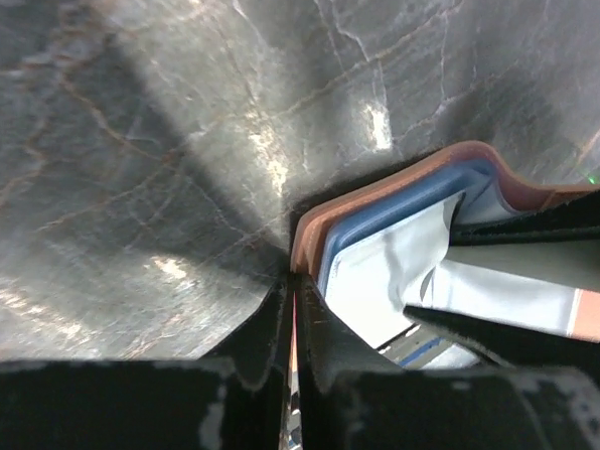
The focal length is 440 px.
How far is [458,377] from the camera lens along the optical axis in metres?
0.033

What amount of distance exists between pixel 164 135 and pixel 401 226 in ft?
0.285

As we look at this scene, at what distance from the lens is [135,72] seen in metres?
0.073

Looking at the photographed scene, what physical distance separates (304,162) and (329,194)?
1.9 cm

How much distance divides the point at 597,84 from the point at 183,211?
6.66 inches

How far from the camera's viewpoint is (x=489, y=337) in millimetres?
133

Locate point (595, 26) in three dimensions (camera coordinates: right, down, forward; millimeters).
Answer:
(95, -64, 139)

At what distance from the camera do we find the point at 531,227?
0.136 m

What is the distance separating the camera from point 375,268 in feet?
0.505

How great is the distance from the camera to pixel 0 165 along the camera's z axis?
7.2 cm

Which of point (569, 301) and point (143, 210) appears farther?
point (569, 301)

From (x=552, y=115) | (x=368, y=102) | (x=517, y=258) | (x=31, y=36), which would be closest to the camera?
(x=31, y=36)

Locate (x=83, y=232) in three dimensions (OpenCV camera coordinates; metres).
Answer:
(-0.045, 0.001, 0.090)

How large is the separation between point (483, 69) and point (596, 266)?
0.069 meters

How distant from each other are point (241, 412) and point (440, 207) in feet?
0.402

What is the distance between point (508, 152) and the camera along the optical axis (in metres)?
0.173

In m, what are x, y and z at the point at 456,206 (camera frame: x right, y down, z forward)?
(0.056, -0.006, 0.156)

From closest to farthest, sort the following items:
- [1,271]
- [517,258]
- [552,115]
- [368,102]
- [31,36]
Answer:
1. [31,36]
2. [1,271]
3. [368,102]
4. [517,258]
5. [552,115]

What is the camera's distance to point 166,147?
0.087 m

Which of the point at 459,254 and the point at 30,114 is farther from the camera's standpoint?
the point at 459,254

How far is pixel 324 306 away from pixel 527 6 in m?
0.095

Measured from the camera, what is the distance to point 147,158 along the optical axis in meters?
0.086

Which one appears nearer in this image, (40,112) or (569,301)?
(40,112)
